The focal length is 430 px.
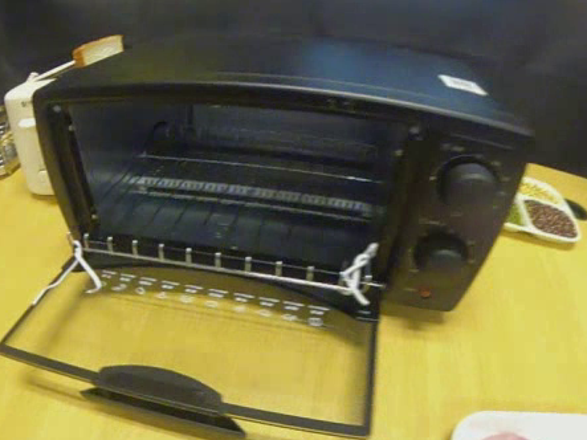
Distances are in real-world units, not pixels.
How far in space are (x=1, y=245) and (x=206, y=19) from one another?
1.635 ft

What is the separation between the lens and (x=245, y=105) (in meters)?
0.249

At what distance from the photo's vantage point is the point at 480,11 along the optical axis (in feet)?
1.832

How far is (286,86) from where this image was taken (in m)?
0.241

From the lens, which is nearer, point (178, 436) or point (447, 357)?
point (178, 436)

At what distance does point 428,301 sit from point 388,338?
0.047 metres

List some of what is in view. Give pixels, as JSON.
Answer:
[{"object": "black toaster oven", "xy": [304, 168]}]

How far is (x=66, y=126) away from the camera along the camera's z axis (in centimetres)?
28.5

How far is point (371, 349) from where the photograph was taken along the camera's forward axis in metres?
0.284

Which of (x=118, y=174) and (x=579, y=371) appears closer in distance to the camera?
(x=579, y=371)

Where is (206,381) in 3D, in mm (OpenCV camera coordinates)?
(-63, 127, 276)

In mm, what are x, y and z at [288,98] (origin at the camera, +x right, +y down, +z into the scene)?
(-4, -83, 242)

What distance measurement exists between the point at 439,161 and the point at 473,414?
193mm

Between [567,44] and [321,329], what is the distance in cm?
67.5

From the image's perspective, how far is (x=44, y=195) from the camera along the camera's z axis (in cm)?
53.8

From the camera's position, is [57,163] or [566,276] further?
[566,276]

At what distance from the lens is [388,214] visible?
28.6 cm

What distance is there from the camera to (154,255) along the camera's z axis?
35.6 cm
